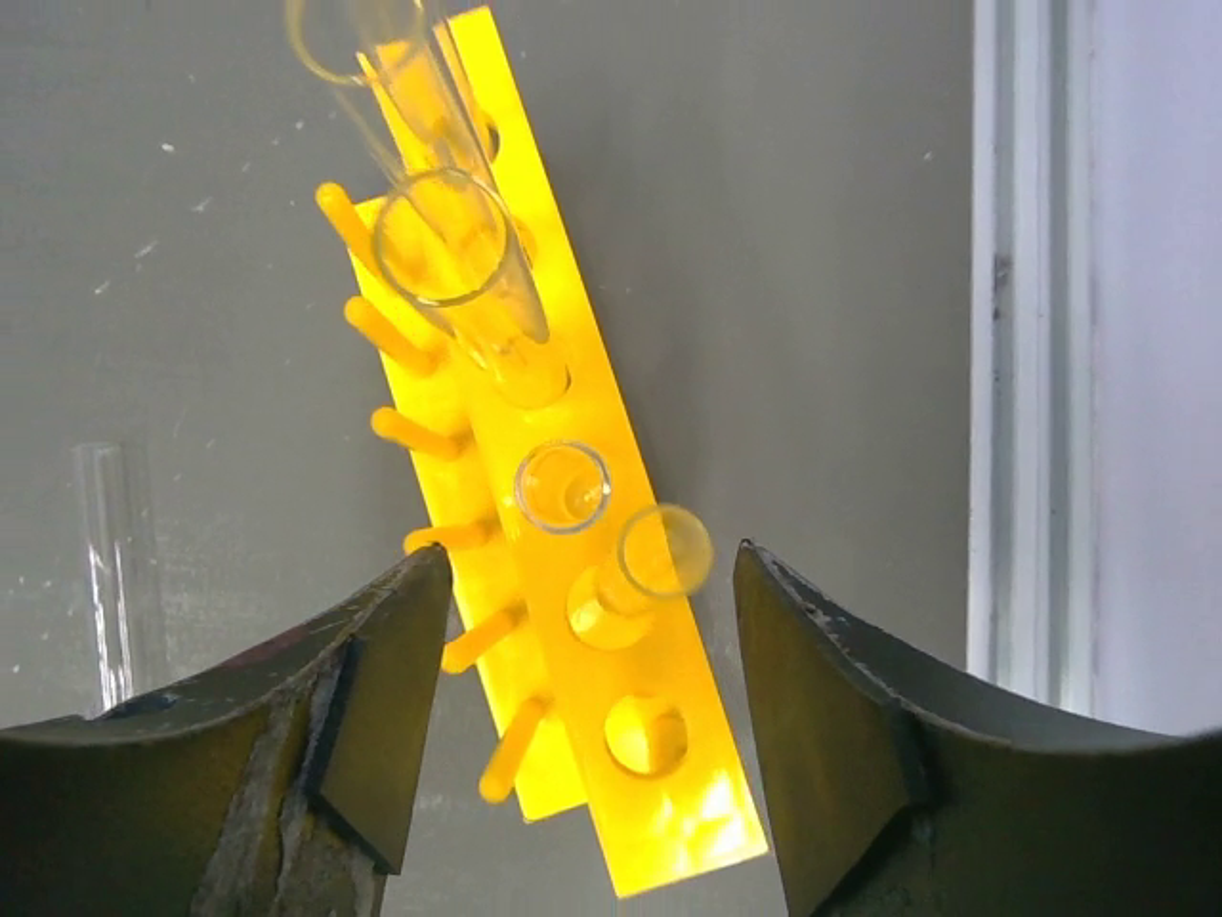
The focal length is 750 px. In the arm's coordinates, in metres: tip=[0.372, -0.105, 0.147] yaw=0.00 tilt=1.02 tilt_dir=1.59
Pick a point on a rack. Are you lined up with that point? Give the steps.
Rack: pixel (669, 822)
Going straight down, the gripper lands at: (596, 568)
Error right in the image ≈ 0.018 m
Error up in the image ≈ -0.061 m
Image right, in the arm's axes = (cos(yaw), sin(yaw)) = (cos(0.00), sin(0.00)) = (1.000, 0.000)
Image up, in the arm's axes = (-sin(yaw), cos(yaw)) = (0.000, 1.000)
Move = error right × image right + error up × image up = 0.018 × (1.000, 0.000) + (-0.061) × (0.000, 1.000) = (0.018, -0.061) m
Goal = tip + move = (0.372, -0.105) + (0.018, -0.061) = (0.390, -0.166) m
Distance to move = √(0.018² + (-0.061)²) = 0.064 m
Lined up (within 0.02 m)? 0.064 ≥ 0.02, so no
